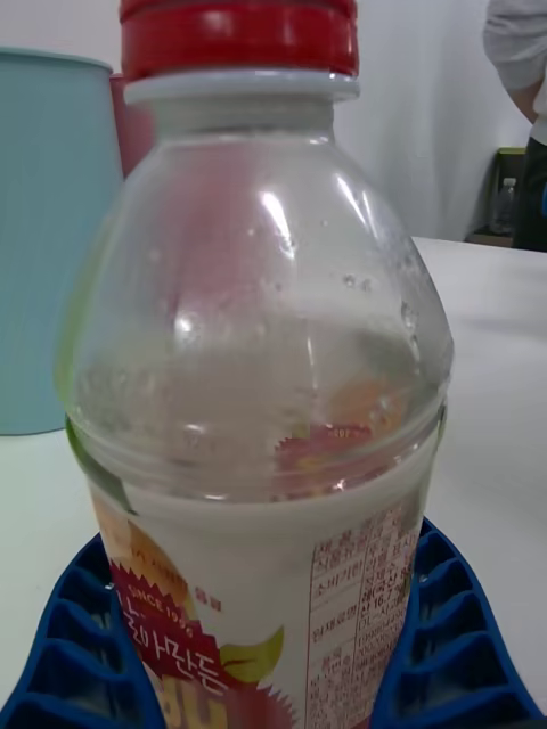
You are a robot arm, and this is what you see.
Is the spot at x=400, y=156 nearer to the camera than the spot at x=83, y=488, or the other way round? The spot at x=83, y=488.
is the spot at x=530, y=278 behind the spot at x=51, y=253 depth-wise
Reply YES or NO. YES.
distance camera the spot at x=73, y=105 248 mm.
Find the distance between the spot at x=51, y=295 and the camera. 274 mm.
